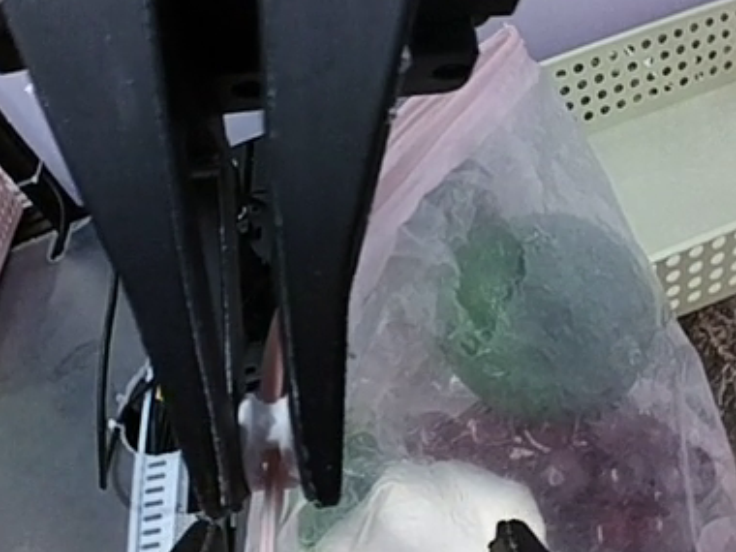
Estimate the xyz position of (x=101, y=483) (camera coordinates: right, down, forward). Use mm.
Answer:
(-204, 163, 471)

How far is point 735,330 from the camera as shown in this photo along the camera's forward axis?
374 mm

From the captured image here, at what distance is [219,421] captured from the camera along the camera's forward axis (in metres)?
0.084

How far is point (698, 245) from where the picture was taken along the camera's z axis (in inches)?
13.13

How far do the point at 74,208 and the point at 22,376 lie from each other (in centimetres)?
22.7

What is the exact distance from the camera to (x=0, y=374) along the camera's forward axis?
1.984 ft

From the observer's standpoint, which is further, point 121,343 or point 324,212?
point 121,343

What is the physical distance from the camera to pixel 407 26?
0.241 ft

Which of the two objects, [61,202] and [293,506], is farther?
[61,202]

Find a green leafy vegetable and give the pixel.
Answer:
(551, 303)

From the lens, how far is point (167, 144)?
0.242 ft

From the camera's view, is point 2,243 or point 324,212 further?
point 2,243

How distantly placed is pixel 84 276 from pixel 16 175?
0.151m

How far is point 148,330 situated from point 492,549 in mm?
62

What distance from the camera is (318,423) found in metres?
0.084

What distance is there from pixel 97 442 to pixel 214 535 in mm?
471

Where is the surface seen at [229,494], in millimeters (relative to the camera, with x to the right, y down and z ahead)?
(-19, 30, 87)

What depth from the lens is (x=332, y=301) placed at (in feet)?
0.263
